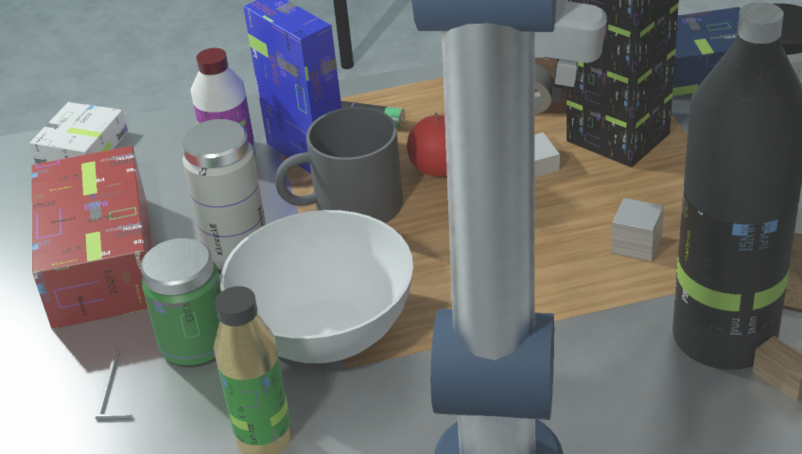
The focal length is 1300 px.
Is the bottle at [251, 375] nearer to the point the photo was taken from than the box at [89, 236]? Yep.
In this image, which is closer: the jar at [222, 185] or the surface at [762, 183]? The surface at [762, 183].
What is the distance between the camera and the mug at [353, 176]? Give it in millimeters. 1212 mm.
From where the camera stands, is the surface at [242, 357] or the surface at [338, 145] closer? The surface at [242, 357].
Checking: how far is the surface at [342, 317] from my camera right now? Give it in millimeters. 1154 mm.
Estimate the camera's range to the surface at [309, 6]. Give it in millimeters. 3056 mm.
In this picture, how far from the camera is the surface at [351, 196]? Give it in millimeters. 1227 mm.
